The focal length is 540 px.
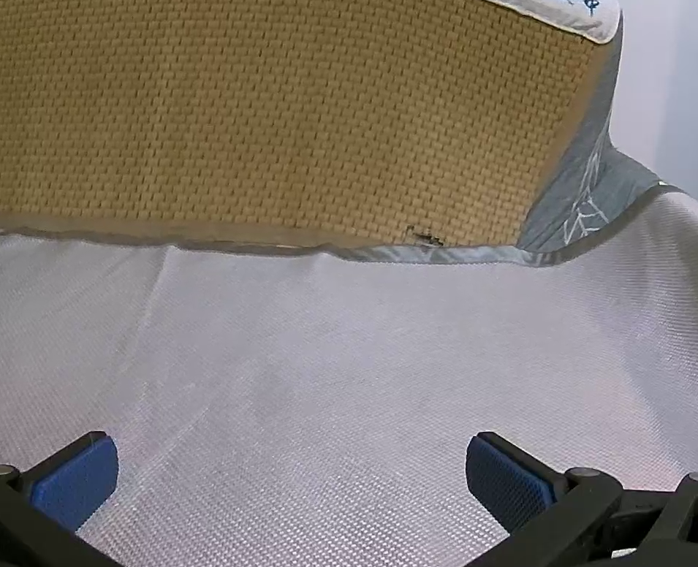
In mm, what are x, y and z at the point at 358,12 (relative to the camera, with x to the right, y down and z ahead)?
(19, -336, 625)

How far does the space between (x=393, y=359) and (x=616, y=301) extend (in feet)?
0.980

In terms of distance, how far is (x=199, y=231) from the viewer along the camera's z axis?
2.202ft

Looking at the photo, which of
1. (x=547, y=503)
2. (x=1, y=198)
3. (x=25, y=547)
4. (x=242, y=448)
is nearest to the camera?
(x=25, y=547)

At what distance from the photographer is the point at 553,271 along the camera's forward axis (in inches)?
26.30

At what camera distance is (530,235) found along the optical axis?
2.341 feet

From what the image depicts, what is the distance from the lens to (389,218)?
70.0 cm

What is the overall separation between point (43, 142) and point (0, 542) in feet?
2.309

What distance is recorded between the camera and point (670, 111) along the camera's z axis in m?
0.860

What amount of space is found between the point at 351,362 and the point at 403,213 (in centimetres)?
27.0

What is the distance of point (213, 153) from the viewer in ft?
2.164

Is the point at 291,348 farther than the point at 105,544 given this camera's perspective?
Yes

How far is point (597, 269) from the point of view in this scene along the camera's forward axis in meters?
0.651

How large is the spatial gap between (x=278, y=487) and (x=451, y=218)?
0.454m

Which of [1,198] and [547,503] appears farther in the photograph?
[1,198]

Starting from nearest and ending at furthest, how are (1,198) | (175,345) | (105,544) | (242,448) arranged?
(105,544)
(242,448)
(175,345)
(1,198)

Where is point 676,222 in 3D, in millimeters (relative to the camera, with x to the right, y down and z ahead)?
(404, -80, 589)

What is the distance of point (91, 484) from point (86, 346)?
1.322ft

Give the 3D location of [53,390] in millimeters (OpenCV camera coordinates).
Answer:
(-241, 86, 399)

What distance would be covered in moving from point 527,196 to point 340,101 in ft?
0.910

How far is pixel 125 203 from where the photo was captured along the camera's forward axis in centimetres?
66.1

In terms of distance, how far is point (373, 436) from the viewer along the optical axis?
0.413 meters

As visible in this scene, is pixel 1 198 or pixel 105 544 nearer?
pixel 105 544
